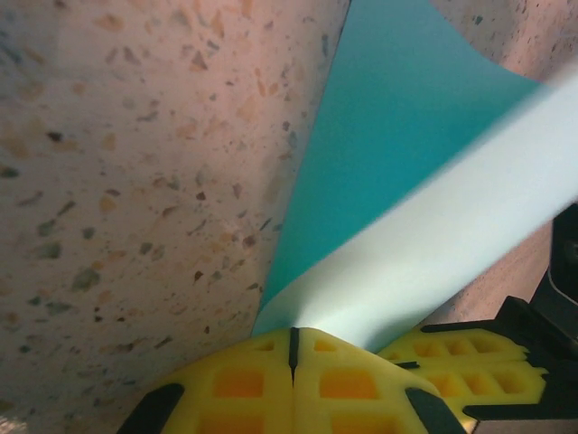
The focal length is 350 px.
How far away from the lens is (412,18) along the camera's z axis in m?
0.07

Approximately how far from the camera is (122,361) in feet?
0.20

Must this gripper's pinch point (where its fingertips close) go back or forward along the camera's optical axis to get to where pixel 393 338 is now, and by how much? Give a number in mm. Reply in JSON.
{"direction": "forward", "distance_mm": 54}

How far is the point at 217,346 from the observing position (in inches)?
3.00

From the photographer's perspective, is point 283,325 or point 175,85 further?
point 283,325

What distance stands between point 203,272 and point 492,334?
13.5 centimetres

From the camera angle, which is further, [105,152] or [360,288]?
[360,288]

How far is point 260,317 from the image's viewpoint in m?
0.08

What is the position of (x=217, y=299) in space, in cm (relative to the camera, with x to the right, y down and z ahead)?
(-1.4, 1.7, 7.0)

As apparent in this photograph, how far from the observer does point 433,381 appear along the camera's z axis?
0.420ft

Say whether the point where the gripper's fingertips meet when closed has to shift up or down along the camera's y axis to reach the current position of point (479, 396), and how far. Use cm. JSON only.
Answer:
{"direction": "down", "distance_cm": 2.7}

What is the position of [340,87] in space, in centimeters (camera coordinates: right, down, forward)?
(1.0, -2.5, 6.8)

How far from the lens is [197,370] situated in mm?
67

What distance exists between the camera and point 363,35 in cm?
6.7

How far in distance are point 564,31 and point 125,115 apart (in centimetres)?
17.9

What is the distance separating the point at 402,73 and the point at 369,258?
1.95 inches

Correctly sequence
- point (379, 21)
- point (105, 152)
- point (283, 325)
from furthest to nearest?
1. point (283, 325)
2. point (379, 21)
3. point (105, 152)

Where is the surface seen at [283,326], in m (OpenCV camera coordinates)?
(-0.001, 0.028, 0.089)

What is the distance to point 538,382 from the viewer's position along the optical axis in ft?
0.39

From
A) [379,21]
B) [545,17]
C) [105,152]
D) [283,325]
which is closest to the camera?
[105,152]

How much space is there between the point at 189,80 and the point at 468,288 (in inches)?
8.61

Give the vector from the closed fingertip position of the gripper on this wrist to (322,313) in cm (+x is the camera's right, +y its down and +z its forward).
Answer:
(0.8, -0.7, 0.6)

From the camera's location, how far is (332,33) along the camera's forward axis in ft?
0.21

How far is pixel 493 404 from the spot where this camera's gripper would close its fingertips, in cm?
7.4

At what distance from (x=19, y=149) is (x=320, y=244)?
6.0 centimetres

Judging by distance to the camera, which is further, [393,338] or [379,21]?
[393,338]
